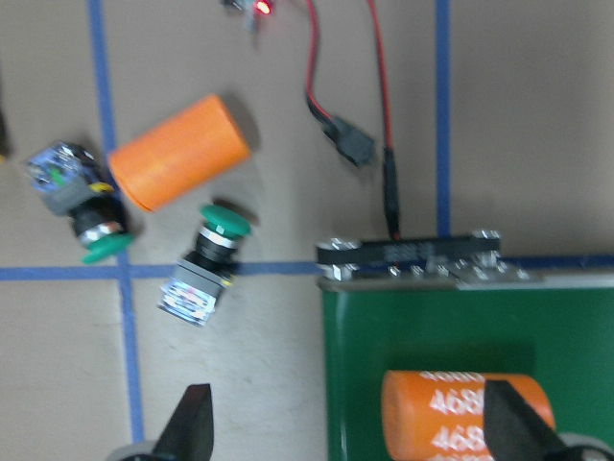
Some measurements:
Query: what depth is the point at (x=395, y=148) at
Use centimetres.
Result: Its depth is about 32.1 cm.
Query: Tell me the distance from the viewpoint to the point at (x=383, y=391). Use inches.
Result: Its depth is about 10.4 in.
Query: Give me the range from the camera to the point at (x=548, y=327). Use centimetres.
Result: It's 26.6 cm away.
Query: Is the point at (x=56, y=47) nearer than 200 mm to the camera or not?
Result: Nope.
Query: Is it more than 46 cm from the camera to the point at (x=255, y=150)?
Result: Nope.
